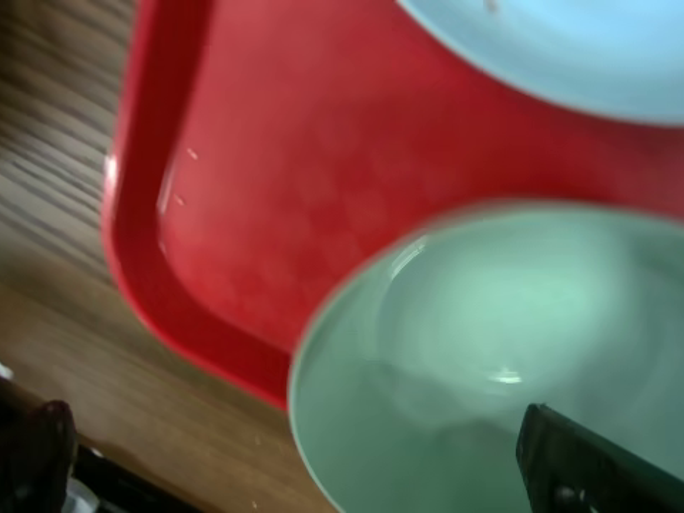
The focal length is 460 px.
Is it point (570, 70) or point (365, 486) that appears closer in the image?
point (570, 70)

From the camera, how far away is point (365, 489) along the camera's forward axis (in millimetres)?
152

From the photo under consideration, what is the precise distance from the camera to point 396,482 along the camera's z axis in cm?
15.7

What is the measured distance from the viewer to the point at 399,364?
0.17 m

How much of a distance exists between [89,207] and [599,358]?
0.19 metres

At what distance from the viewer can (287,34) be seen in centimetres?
13.3

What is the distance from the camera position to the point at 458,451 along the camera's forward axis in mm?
166

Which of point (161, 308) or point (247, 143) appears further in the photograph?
point (161, 308)

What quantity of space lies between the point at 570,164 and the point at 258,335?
0.12 metres

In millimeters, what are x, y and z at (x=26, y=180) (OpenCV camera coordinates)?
(-126, -31, 172)

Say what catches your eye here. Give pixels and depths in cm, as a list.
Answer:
- plate (600, 50): 11.8 cm
- bowl (529, 358): 15.9 cm

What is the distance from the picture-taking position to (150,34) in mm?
124

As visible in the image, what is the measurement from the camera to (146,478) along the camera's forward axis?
23.6cm

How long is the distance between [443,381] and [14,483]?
0.13 metres

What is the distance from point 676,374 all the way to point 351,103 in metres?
0.12

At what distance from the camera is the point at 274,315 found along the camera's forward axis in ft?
0.57

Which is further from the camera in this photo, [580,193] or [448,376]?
[448,376]

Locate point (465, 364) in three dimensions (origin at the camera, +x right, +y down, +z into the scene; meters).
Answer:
(0.042, 0.037, 0.165)
